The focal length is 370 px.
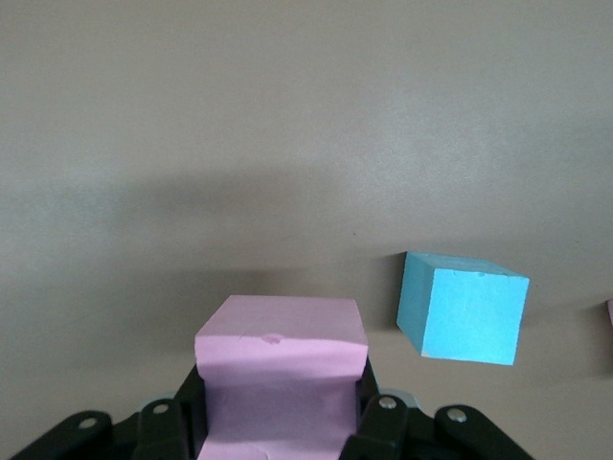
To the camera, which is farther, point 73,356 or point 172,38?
point 73,356

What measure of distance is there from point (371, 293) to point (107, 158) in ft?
0.739

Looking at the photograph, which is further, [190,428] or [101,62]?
[101,62]

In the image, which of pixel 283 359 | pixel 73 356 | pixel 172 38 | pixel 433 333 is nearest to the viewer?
pixel 283 359

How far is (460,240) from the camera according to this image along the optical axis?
0.286 meters

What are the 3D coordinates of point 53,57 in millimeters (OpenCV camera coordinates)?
(-186, -126, 267)

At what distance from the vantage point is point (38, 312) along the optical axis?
290 millimetres

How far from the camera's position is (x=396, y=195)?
0.282 metres

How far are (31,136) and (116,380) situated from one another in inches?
7.88

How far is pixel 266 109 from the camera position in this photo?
0.273 m

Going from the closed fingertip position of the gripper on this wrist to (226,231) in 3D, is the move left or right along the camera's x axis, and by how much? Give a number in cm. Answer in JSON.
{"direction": "left", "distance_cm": 5.2}

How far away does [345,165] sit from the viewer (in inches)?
10.96

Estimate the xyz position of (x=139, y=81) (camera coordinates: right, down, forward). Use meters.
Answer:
(-0.124, -0.110, 0.270)

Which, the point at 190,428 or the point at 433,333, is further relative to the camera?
the point at 433,333

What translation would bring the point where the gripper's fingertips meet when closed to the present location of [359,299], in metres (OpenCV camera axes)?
(0.051, -0.007, 0.127)

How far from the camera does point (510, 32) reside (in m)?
0.267

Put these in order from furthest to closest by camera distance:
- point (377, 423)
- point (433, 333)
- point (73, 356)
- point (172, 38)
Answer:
point (73, 356), point (172, 38), point (433, 333), point (377, 423)

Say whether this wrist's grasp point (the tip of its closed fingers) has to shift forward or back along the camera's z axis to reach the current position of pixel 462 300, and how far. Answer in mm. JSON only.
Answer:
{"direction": "forward", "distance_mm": 68}

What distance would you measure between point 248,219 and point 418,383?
0.190 meters

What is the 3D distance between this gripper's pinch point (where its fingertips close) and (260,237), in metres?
0.135

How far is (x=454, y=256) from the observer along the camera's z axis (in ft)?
0.941

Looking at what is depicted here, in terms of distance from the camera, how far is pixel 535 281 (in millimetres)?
291

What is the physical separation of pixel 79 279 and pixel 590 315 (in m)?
0.406

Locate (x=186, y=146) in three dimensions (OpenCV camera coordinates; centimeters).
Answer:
(-9.1, -6.4, 27.6)

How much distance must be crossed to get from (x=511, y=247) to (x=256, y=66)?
0.238 meters

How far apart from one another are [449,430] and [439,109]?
0.767 ft

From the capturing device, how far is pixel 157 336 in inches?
11.55
